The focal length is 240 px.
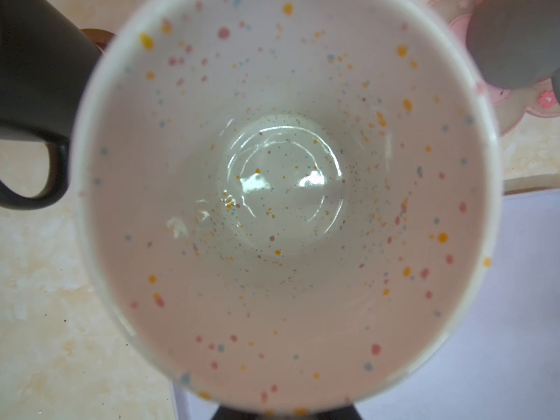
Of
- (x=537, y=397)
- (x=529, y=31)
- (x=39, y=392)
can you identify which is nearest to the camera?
(x=529, y=31)

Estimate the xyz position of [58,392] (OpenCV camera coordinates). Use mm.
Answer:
(-217, 167, 240)

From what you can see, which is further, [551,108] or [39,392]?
[39,392]

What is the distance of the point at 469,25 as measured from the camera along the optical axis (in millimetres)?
188

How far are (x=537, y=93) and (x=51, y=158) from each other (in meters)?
0.377

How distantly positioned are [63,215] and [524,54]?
1.280 feet

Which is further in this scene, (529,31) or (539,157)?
(539,157)

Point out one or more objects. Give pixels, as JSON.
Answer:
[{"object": "speckled mug", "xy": [281, 204]}]

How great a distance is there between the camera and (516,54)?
6.32 inches

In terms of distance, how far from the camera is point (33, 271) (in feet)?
0.753

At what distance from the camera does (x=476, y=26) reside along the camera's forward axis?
0.596 feet

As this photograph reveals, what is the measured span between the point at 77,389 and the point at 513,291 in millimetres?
418

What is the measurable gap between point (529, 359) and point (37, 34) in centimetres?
40.9

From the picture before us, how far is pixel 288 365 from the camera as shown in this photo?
0.217 ft

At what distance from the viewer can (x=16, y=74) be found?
109mm

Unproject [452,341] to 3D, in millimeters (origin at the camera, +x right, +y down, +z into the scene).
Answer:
(157, 112, 211)

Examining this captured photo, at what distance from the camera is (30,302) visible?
23.2 cm

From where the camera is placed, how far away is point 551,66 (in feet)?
0.501
